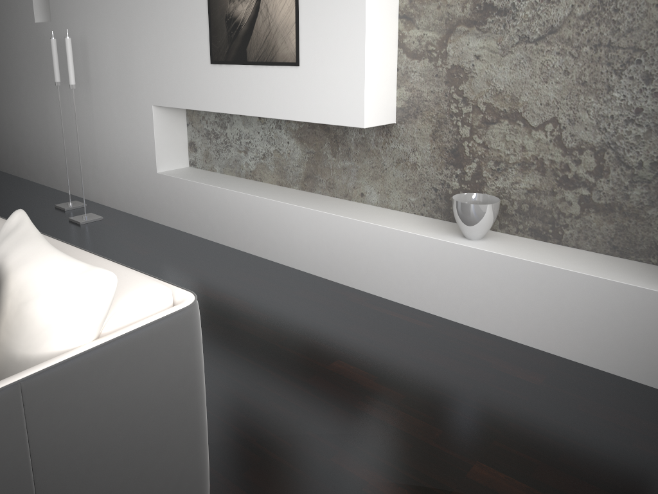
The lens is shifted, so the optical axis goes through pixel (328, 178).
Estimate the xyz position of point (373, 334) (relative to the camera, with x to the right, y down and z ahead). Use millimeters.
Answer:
(199, 701, 2560)

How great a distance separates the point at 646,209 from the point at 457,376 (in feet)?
3.39

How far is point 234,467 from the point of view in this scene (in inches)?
68.7

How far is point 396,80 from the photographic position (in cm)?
298

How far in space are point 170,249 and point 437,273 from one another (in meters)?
1.81

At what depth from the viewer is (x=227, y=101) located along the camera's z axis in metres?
3.46

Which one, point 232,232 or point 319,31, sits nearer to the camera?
point 319,31

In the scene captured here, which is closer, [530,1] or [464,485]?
[464,485]

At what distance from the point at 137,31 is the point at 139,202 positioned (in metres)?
1.27

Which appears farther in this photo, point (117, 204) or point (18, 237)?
point (117, 204)

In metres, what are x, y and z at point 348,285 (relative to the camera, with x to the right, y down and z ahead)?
(0.11, 0.58, 3.08)

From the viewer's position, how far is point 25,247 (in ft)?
4.34

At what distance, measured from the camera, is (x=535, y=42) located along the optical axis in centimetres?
249

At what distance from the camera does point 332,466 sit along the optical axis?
1749mm

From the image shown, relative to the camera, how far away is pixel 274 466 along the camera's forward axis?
175 centimetres

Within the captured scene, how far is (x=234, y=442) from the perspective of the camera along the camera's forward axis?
1852 mm

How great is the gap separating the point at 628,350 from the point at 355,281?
4.35ft

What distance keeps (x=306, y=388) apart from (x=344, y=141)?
60.1 inches

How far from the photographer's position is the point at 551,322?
2370 millimetres

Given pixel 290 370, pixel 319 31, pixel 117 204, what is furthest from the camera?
pixel 117 204

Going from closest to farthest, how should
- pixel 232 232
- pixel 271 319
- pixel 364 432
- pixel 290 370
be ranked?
pixel 364 432 → pixel 290 370 → pixel 271 319 → pixel 232 232

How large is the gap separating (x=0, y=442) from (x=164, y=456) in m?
0.41

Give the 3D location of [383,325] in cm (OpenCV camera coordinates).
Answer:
(25, 68, 264)
